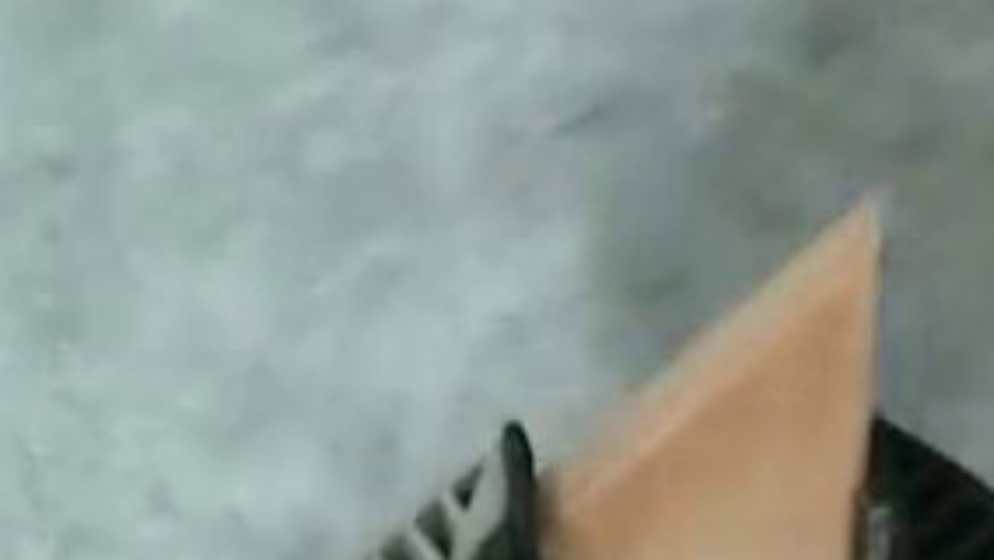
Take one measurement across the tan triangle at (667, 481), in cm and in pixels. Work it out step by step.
Physical span ~ 2.3 cm
Edges: (555, 472), (855, 497)
Span in pixels = sqrt((855 - 555)**2 + (497 - 472)**2) = 301 px
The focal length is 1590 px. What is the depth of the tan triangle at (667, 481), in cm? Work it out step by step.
Distance = focal length * physical span / span in pixels = 1590 * 2.3 / 301 = 12.1 cm
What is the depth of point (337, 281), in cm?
14.0
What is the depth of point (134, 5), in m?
0.130
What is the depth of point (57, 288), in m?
0.141
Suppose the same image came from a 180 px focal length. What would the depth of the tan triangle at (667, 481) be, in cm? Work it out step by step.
Distance = focal length * physical span / span in pixels = 180 * 2.3 / 301 = 1.4 cm
